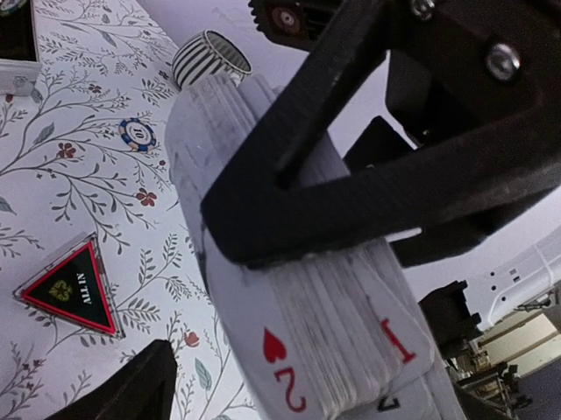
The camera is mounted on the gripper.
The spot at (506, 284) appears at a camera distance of 26 centimeters.
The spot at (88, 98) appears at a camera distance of 22 centimeters.
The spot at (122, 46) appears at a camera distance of 30 centimeters.
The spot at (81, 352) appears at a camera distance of 12 centimeters.
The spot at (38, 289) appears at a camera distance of 12 centimeters.
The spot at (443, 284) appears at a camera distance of 49 centimeters.
